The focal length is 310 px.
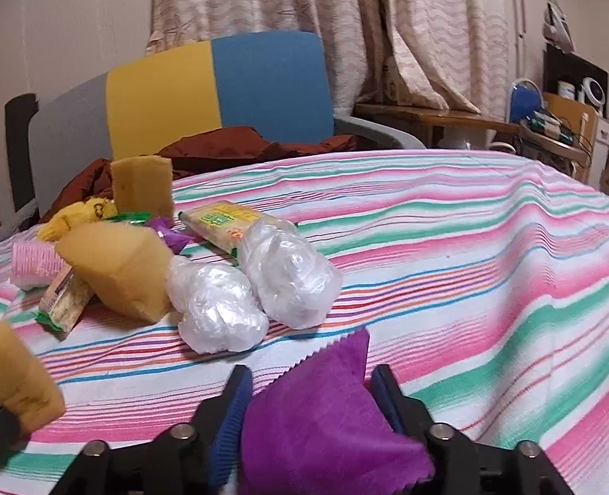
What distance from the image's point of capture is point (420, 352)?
0.130m

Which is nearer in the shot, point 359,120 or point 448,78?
point 359,120

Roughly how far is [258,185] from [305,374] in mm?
299

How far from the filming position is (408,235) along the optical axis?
0.234 m

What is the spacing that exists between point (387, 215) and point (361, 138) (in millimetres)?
657

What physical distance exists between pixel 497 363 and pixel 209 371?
5.33 inches

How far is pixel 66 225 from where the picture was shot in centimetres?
20.4

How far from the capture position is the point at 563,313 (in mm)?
135

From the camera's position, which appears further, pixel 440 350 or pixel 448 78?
pixel 448 78

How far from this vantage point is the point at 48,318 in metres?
0.153

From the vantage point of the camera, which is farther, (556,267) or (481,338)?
(556,267)

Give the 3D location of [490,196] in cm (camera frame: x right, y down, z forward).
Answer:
(21.2, -6.6, 30.4)

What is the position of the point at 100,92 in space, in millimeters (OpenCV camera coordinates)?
(-692, -563, 785)

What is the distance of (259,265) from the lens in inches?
6.12

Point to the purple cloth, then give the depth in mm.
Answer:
(327,436), 70 mm

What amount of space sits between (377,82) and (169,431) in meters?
1.389

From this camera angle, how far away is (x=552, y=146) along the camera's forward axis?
1.123 m

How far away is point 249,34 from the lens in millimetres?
870
